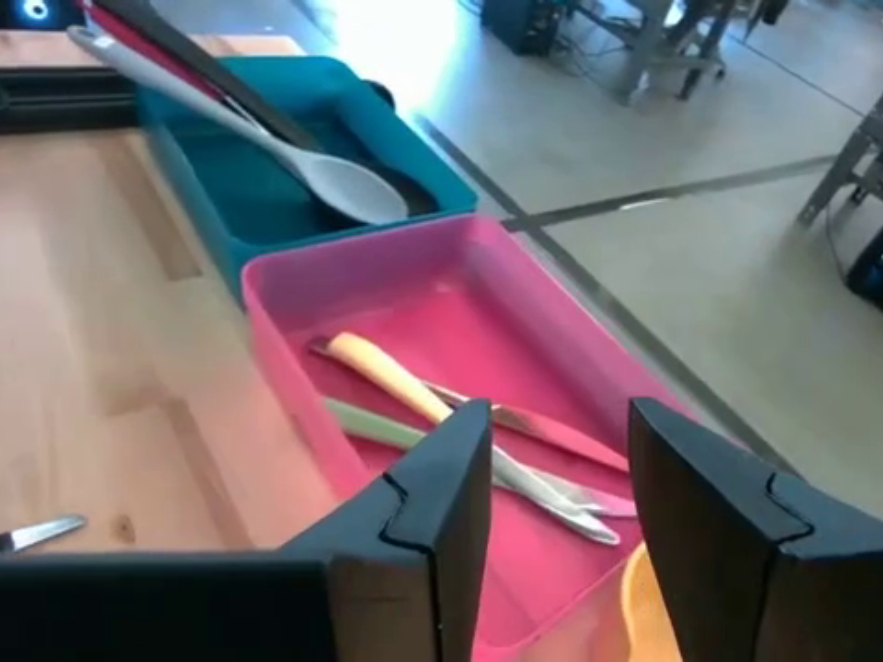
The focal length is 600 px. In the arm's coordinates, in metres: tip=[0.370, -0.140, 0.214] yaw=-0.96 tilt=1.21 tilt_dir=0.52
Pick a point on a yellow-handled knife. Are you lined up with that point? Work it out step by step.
Yellow-handled knife: pixel (389, 376)
Spot straight below the gripper: below the image
Error right in the image ≈ -0.045 m
Error up in the image ≈ 0.192 m
Image right, in the arm's axes = (cos(yaw), sin(yaw)) = (cos(-0.96), sin(-0.96)) = (0.574, -0.819)
Image up, in the arm's axes = (-sin(yaw), cos(yaw)) = (0.819, 0.574)
Move = error right × image right + error up × image up = -0.045 × (0.574, -0.819) + 0.192 × (0.819, 0.574) = (0.131, 0.147) m
Target = tip + move = (0.370, -0.140) + (0.131, 0.147) = (0.501, 0.007) m
Distance to move = √(0.131² + 0.147²) = 0.197 m
Lined up (within 0.02 m)? 0.197 ≥ 0.02, so no
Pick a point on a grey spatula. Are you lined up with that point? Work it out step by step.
Grey spatula: pixel (326, 170)
Spot straight below the gripper: below the image
Error right in the image ≈ -0.123 m
Error up in the image ≈ 0.357 m
Image right, in the arm's axes = (cos(yaw), sin(yaw)) = (cos(-0.96), sin(-0.96)) = (0.574, -0.819)
Image up, in the arm's axes = (-sin(yaw), cos(yaw)) = (0.819, 0.574)
Move = error right × image right + error up × image up = -0.123 × (0.574, -0.819) + 0.357 × (0.819, 0.574) = (0.222, 0.306) m
Target = tip + move = (0.370, -0.140) + (0.222, 0.306) = (0.592, 0.166) m
Distance to move = √(0.222² + 0.306²) = 0.378 m
Lined up (within 0.02 m)? 0.378 ≥ 0.02, so no
